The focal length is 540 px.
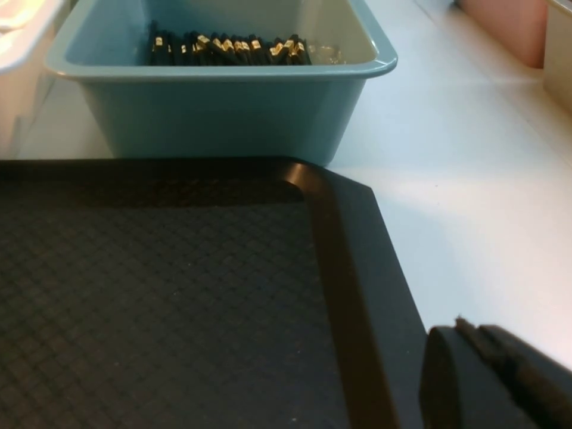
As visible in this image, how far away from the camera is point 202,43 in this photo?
589mm

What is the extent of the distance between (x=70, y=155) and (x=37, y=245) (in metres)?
0.113

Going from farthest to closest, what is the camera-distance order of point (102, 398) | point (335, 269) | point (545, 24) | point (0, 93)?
point (545, 24)
point (0, 93)
point (335, 269)
point (102, 398)

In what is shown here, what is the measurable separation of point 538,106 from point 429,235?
0.238m

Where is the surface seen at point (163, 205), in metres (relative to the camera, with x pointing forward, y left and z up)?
(0.374, 0.085, 0.006)

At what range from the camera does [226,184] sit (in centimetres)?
39.6

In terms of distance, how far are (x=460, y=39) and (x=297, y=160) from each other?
363 millimetres

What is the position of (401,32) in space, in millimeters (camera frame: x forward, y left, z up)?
(669, -140, 221)

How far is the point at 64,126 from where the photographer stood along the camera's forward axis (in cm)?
46.3

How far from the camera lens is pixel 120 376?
26.1 cm

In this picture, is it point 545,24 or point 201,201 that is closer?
point 201,201

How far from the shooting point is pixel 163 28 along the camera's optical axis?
615 mm

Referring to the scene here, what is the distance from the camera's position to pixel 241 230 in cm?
35.5

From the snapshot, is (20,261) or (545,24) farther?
(545,24)

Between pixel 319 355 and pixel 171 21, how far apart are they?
0.467m

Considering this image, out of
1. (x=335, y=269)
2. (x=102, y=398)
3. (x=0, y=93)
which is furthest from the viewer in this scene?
(x=0, y=93)

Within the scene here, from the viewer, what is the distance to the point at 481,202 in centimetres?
40.2

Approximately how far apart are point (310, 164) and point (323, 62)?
19.2 centimetres

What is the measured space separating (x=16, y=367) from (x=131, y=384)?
0.196ft

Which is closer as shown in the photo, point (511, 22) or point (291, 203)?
point (291, 203)

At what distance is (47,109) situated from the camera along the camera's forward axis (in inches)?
19.09

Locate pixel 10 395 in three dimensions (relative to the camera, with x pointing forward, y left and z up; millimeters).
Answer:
(250, 130, -85)

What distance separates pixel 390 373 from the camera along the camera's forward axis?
0.768 ft
